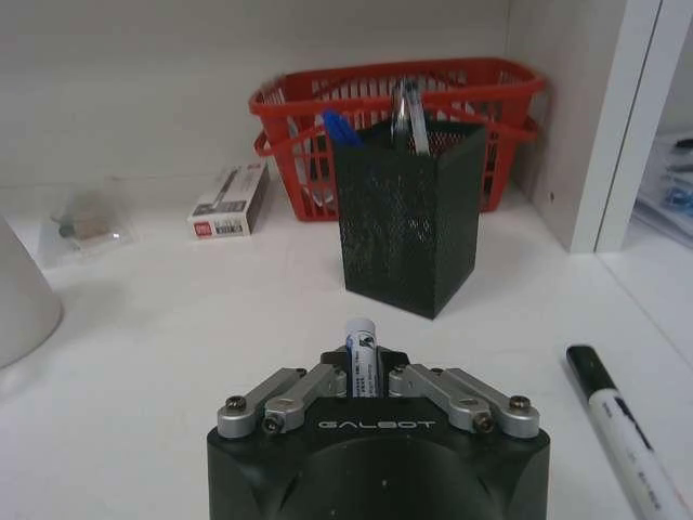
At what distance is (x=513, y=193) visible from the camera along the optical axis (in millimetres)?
425

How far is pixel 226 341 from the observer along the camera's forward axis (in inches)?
10.93

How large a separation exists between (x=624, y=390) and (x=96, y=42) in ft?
1.96

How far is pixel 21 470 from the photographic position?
209 millimetres

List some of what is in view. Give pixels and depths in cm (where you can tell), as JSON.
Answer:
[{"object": "blue pen", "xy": [339, 128], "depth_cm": 24.7}, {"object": "black mesh pen holder", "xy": [407, 212]}, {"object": "black-and-white marker", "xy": [626, 430], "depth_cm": 18.5}, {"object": "small box", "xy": [230, 199], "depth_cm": 42.4}, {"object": "red mesh basket", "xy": [324, 100]}]

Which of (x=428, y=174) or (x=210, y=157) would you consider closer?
(x=428, y=174)

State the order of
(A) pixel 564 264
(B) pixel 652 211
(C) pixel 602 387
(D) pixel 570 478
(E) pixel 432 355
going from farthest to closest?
1. (B) pixel 652 211
2. (A) pixel 564 264
3. (E) pixel 432 355
4. (C) pixel 602 387
5. (D) pixel 570 478

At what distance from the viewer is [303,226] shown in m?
0.41

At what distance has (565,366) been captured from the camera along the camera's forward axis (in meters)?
0.23

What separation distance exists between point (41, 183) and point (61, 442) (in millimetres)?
498

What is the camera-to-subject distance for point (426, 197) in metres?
0.23

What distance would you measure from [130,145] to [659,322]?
583mm

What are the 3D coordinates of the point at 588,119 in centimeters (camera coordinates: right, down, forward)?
(17.0, -9.9, 28.8)

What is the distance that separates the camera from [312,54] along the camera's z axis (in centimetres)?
47.7

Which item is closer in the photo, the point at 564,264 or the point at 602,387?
the point at 602,387

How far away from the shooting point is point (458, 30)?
0.46 m

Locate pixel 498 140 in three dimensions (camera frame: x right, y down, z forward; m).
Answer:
(0.130, -0.101, 0.345)

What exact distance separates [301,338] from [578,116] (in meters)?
0.25
